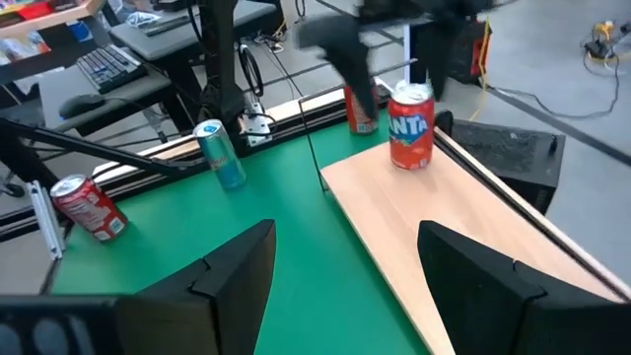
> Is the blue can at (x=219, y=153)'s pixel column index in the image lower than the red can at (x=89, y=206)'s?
no
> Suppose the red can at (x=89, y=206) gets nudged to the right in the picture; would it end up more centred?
yes
